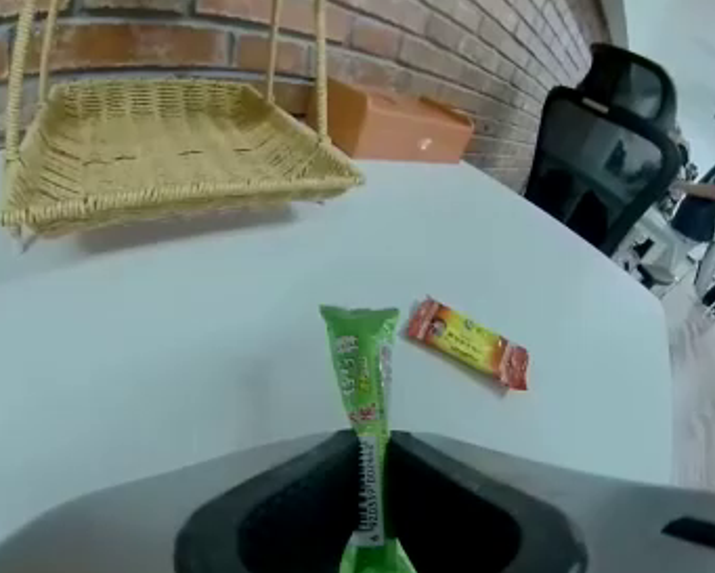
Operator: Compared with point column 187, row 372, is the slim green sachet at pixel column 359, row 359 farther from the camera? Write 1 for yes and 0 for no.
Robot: 0
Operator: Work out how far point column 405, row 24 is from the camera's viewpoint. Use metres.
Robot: 0.454 metres
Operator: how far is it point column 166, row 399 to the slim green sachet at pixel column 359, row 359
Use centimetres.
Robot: 8.9 centimetres
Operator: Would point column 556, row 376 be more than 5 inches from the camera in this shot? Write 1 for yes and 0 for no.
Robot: 1
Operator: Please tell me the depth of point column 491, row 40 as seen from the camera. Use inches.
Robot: 24.3 inches
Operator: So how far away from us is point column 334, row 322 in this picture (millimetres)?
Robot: 123 millimetres
